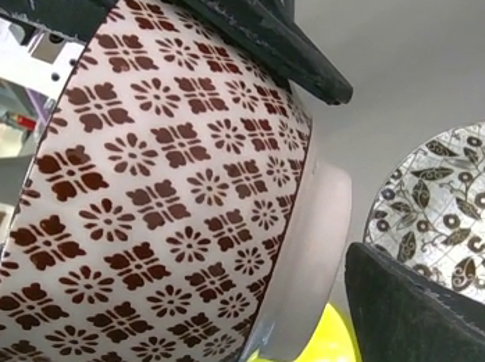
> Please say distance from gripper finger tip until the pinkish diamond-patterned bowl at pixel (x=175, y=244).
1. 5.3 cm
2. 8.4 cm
1.
